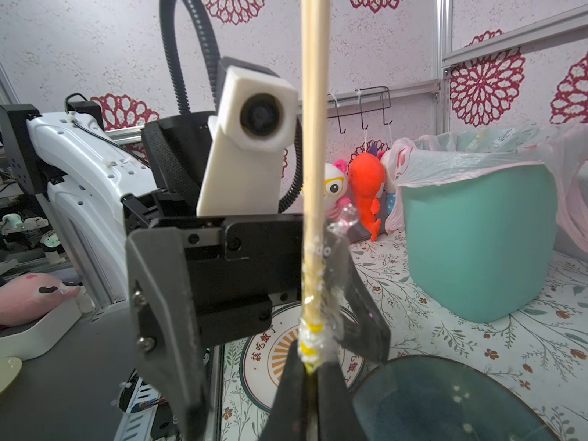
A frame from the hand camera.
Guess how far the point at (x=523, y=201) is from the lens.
~11.6 inches

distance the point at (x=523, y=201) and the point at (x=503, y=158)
~2.6 inches

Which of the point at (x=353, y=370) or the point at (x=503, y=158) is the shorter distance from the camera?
the point at (x=503, y=158)

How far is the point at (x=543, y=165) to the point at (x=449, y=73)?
~21.8 inches

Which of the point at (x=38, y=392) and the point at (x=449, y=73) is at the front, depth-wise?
the point at (x=38, y=392)

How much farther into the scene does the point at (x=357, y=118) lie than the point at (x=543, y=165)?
~15.6 inches

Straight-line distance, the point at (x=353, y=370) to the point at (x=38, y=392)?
~21.1 inches

